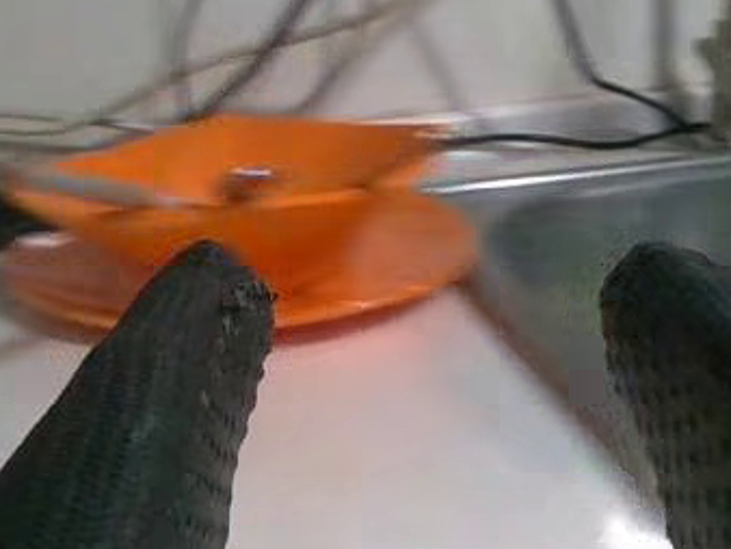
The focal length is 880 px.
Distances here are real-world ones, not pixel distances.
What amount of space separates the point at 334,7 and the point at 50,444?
22.00 inches

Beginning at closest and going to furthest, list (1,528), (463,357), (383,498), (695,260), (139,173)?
(1,528) < (695,260) < (383,498) < (463,357) < (139,173)

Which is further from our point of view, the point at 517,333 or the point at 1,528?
the point at 517,333

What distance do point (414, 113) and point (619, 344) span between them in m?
0.544

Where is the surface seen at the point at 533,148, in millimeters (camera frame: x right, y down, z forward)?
(122, -92, 634)

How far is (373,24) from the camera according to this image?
1.979ft

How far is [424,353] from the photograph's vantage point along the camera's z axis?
0.345m

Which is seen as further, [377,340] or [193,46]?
[193,46]

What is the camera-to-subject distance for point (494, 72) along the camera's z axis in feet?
2.070

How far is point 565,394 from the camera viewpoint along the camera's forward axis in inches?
11.95

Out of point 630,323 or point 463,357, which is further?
point 463,357

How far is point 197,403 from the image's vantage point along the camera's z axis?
74 millimetres

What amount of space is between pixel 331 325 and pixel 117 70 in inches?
11.38

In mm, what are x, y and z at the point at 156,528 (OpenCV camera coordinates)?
(-15, 18, 64)

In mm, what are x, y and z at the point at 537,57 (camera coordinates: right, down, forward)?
(126, -159, 633)

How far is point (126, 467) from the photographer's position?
65 millimetres

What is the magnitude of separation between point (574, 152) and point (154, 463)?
1.948 ft

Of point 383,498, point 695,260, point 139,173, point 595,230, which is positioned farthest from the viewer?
point 595,230

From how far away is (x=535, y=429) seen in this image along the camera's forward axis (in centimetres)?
28.4

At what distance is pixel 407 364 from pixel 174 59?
1.074 ft

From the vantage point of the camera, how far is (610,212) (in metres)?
0.560

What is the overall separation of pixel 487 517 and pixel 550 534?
1.8 centimetres

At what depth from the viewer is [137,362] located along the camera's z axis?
0.075m
